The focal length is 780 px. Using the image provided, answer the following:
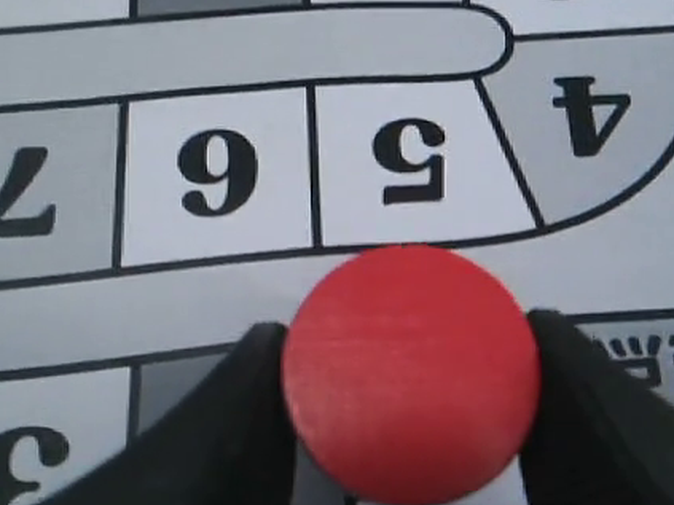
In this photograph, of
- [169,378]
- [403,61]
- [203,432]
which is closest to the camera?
[203,432]

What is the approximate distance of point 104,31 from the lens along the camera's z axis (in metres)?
0.207

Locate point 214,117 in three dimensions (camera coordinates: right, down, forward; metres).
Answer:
(-0.031, -0.034, 0.199)

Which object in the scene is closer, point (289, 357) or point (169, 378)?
point (289, 357)

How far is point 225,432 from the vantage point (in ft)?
0.281

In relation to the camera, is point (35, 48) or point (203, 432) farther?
point (35, 48)

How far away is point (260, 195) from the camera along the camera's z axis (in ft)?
0.630

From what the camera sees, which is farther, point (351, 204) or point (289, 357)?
point (351, 204)

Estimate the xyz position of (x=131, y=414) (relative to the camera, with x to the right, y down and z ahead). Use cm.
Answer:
(-4.4, 3.5, 17.7)

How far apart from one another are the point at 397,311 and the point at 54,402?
10.3cm

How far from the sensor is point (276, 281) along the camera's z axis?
185mm

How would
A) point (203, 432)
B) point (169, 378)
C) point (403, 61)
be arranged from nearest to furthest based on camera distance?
point (203, 432) < point (169, 378) < point (403, 61)

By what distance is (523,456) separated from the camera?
0.115 m

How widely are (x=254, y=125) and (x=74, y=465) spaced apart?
8.8 cm

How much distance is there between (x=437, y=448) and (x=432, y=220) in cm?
9.4

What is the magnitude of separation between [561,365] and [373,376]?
24mm

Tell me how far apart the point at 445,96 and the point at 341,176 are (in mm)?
35

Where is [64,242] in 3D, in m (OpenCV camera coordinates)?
(-0.064, -0.002, 0.189)

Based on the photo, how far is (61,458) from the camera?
17.4cm

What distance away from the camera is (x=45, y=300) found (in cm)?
18.5

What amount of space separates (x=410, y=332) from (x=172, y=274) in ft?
0.311

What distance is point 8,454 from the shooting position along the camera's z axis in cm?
17.5

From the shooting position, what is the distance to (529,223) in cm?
18.9
